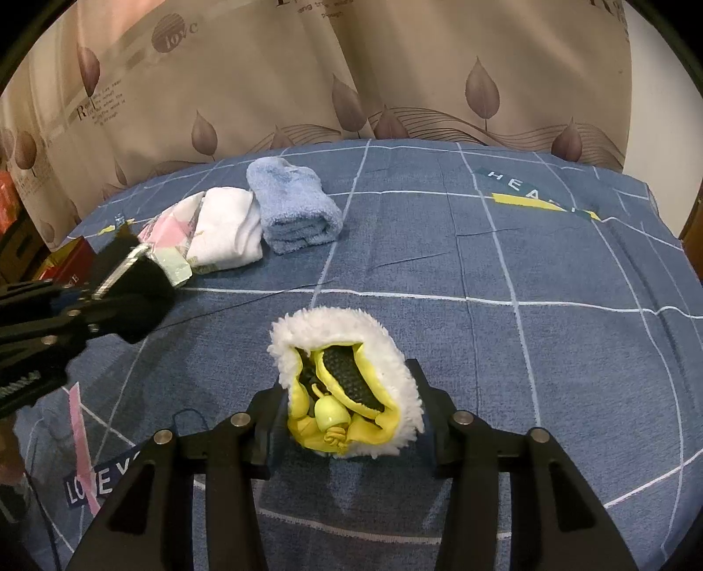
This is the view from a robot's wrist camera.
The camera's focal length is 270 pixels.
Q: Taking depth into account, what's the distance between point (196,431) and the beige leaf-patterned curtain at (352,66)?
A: 40 cm.
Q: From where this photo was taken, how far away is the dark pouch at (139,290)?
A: 12 cm.
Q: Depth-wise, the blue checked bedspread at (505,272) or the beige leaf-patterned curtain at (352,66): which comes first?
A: The blue checked bedspread.
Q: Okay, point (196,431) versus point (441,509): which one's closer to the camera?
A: Point (441,509).
